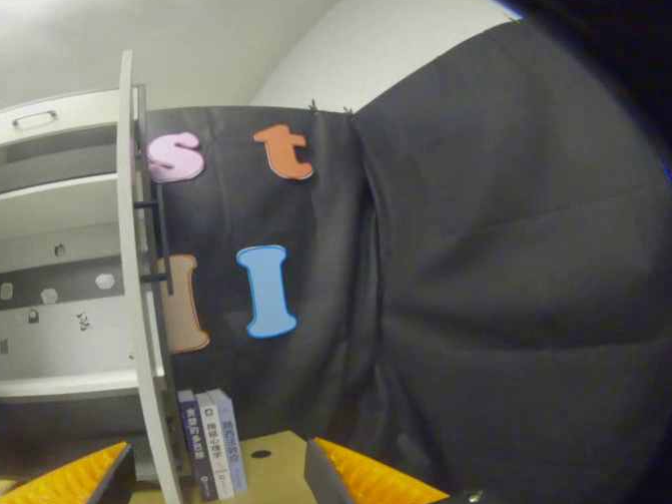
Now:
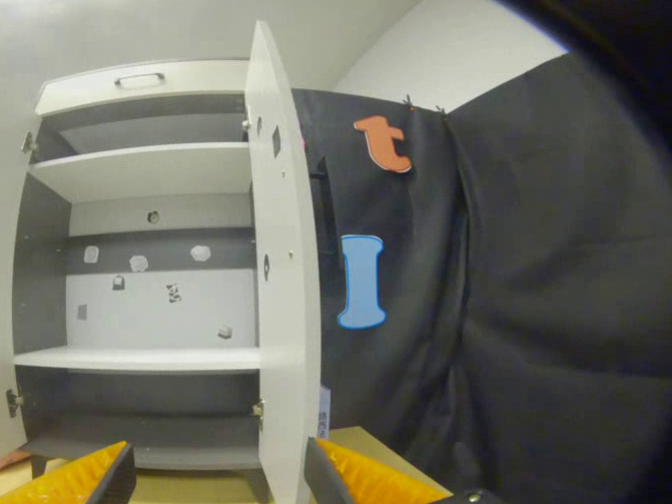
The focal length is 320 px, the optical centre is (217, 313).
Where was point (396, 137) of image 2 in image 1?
[297, 144]
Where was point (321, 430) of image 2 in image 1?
[230, 438]
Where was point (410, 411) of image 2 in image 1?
[338, 410]
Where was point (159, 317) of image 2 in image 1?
[73, 345]
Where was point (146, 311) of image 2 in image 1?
[60, 340]
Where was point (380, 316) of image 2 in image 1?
[290, 322]
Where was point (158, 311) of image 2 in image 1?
[71, 339]
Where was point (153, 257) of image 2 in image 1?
[62, 288]
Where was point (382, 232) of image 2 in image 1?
[285, 241]
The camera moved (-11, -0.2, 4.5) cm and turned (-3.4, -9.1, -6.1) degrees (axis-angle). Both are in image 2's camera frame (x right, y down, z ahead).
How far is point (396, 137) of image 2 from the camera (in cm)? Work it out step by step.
In image 1: (297, 144)
Lens distortion: too large to triangulate
Estimated depth ≈ 82.3 cm
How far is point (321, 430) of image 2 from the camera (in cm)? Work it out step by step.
In image 1: (230, 438)
Lens distortion: too large to triangulate
Estimated depth ≈ 57.9 cm
